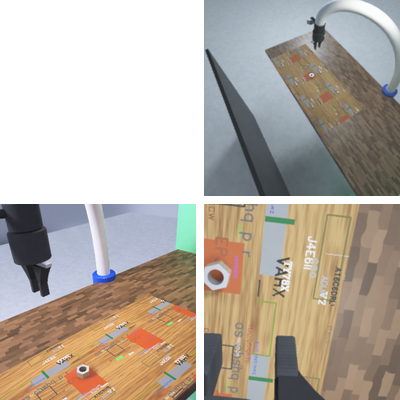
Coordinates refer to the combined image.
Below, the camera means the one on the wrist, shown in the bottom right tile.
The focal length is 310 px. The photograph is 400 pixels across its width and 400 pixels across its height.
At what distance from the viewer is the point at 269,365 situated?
1.190 ft

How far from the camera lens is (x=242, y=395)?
0.378 meters

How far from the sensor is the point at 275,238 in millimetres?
305

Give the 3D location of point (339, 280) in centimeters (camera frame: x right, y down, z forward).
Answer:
(3.9, -2.3, 32.6)

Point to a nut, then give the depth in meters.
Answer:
(213, 281), 0.312 meters

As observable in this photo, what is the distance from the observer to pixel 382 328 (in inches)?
13.79

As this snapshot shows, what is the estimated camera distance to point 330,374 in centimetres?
37.1

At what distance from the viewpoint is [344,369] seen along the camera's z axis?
0.369 metres

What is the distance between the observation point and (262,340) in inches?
13.78

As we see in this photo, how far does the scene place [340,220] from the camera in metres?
0.302

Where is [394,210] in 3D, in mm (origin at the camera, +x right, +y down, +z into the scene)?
(89, -89, 301)
